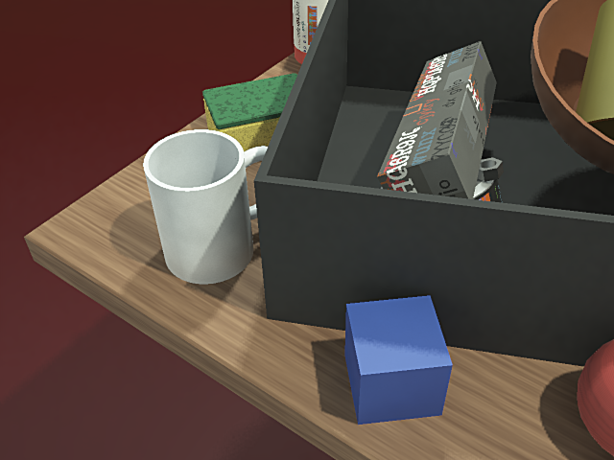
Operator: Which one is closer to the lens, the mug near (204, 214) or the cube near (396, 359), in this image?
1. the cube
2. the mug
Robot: 1. the cube
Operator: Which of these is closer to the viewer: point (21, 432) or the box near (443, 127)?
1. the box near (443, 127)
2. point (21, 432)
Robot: 1. the box near (443, 127)
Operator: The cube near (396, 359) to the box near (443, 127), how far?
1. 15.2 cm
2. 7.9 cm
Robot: 1. 15.2 cm
